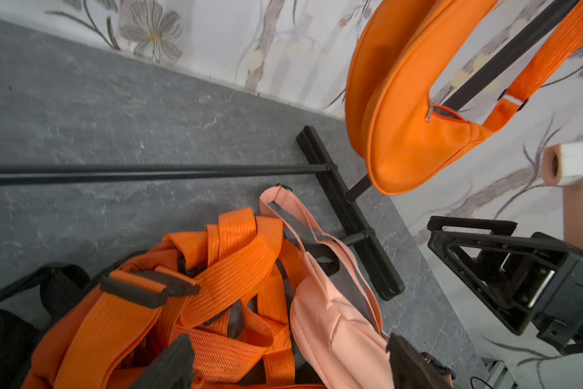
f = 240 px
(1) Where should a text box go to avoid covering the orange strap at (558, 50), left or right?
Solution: left
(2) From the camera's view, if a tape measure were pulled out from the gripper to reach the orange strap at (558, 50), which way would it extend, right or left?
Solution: right
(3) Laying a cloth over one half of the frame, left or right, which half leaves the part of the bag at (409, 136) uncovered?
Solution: left
